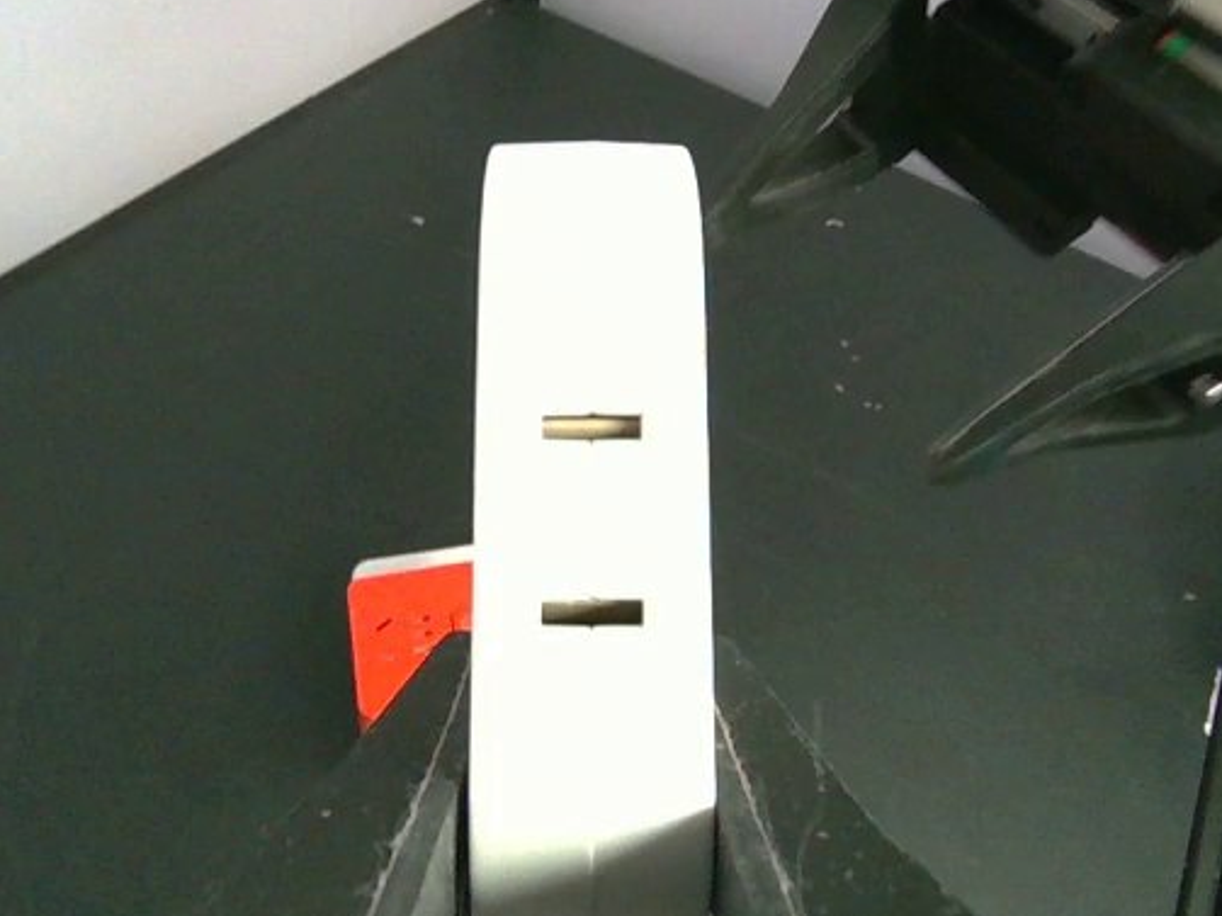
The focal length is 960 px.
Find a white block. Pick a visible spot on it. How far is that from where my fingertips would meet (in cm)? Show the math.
Where the fingertips would meet: pixel (589, 687), depth ≈ 9.6 cm
White block: pixel (593, 715), depth ≈ 7.3 cm
Forward = object depth - fingertip depth = 7.3 - 9.6 = -2.3 cm
Right of the fingertips ≈ 0.0 cm
Down from the fingertips ≈ -0.6 cm
Total distance = √(forward² + right² + down²) = √((-2.3)² + 0.0² + (-0.6)²) = 2.4 cm
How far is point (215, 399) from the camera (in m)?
0.55
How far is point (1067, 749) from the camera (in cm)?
46.8
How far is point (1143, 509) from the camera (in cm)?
57.4
